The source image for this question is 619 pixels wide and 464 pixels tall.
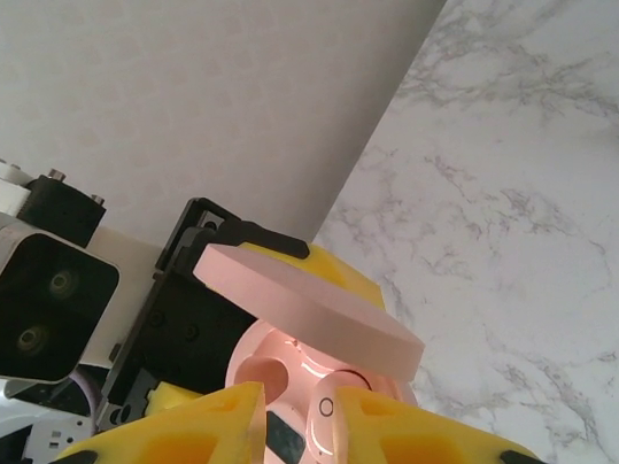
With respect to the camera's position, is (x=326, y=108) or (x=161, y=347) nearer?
(x=161, y=347)

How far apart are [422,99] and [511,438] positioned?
46.6cm

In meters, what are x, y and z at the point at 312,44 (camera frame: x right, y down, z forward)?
(0.005, -0.297, 0.705)

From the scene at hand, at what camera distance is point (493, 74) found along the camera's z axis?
578mm

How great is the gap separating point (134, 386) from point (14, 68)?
53.8 cm

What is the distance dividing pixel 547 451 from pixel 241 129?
56.2 cm

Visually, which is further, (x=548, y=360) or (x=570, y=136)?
(x=570, y=136)

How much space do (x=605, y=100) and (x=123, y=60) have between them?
572mm

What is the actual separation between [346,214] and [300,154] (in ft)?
0.438

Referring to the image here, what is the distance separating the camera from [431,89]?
66.3cm

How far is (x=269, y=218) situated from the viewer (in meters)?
0.782

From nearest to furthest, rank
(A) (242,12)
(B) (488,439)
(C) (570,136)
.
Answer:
1. (B) (488,439)
2. (C) (570,136)
3. (A) (242,12)

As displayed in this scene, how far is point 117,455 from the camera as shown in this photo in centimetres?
6.2

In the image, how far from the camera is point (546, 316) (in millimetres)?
425

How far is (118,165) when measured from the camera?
2.087ft

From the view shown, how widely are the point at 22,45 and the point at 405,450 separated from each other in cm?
64.7

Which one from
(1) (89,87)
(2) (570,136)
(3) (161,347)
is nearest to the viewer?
(3) (161,347)

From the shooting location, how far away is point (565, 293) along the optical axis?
16.46 inches

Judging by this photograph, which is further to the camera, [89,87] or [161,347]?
[89,87]

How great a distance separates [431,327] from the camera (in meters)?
0.522

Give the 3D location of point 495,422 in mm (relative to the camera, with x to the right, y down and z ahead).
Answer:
(176, 180, 428)

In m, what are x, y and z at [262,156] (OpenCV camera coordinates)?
(-0.077, -0.123, 0.734)

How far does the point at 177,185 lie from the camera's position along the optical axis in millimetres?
686
